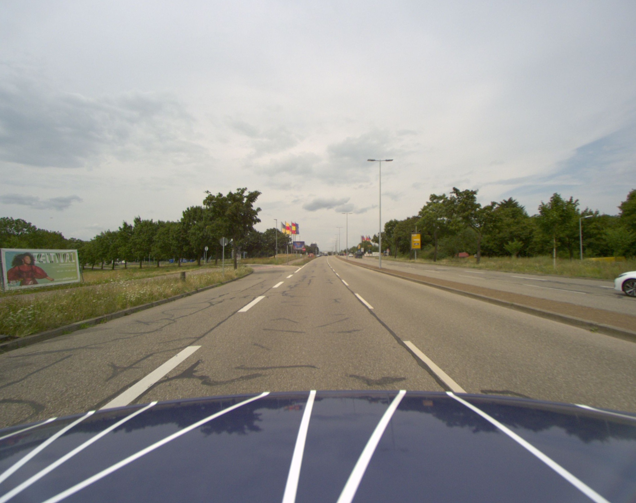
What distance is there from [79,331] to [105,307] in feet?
5.33

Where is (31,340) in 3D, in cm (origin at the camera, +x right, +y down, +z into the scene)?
(-579, 180, 521)

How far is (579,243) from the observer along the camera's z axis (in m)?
41.4

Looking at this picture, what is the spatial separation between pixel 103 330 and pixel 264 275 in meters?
17.8

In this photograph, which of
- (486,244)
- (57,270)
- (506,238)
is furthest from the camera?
(486,244)

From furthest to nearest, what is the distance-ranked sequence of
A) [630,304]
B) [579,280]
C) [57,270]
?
[579,280], [57,270], [630,304]

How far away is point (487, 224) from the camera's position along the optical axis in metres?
29.4

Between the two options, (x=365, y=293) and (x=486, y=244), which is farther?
(x=486, y=244)

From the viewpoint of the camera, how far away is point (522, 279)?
16410 mm

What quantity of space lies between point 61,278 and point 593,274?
30589 millimetres

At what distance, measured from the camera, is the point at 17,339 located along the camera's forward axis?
16.8ft

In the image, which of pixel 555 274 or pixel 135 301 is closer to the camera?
pixel 135 301

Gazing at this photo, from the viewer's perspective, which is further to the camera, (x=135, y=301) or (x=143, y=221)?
(x=143, y=221)

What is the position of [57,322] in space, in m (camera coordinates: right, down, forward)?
(-6.26, 1.71, 6.21)

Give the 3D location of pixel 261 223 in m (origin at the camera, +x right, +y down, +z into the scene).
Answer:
(-5.87, -2.91, 27.30)

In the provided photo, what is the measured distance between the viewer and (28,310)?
611 centimetres

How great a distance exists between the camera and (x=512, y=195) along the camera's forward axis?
72.8 meters

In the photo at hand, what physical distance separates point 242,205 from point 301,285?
47.6 feet

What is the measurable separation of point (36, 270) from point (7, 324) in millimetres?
8792

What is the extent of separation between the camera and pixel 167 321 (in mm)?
7249

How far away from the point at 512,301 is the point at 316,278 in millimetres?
11907

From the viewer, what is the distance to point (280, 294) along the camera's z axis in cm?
1181

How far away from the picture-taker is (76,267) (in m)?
13.8
